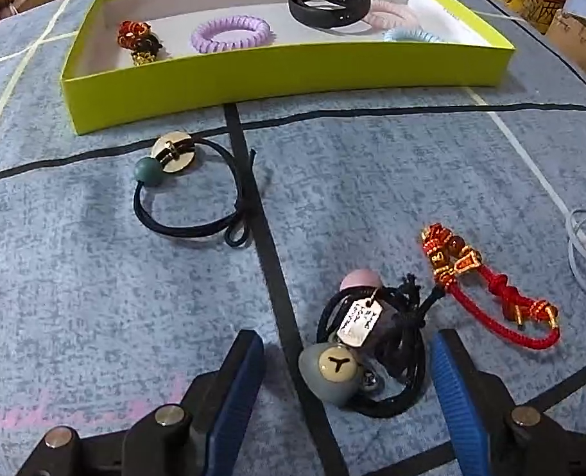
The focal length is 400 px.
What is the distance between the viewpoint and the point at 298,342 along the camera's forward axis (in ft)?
0.413

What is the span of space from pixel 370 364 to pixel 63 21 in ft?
1.215

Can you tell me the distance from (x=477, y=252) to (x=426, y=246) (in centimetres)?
2.1

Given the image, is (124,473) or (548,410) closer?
(124,473)

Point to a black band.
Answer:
(328, 2)

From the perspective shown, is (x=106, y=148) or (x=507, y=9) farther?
(x=507, y=9)

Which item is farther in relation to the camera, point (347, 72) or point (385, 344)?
point (347, 72)

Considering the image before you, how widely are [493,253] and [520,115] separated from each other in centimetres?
12.5

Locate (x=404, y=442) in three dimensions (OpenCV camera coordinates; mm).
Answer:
(33, 64, 107)

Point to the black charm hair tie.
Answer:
[373,357]

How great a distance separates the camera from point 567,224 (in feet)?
0.544

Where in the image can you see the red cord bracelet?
[486,292]

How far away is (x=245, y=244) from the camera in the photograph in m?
0.149

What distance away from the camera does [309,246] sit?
0.150 metres

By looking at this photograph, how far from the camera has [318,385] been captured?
10.8cm

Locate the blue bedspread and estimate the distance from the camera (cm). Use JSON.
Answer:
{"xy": [62, 282], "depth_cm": 13.5}

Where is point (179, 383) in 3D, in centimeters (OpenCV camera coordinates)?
(-3.7, 4.5, 11.6)

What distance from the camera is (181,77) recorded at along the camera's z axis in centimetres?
17.8

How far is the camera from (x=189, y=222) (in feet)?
0.509

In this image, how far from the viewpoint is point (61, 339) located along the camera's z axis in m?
0.122

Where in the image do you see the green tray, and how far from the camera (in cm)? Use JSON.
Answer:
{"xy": [286, 88], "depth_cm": 20.2}

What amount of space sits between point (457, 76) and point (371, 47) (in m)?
0.071

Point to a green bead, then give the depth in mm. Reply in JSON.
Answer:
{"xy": [149, 170], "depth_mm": 159}
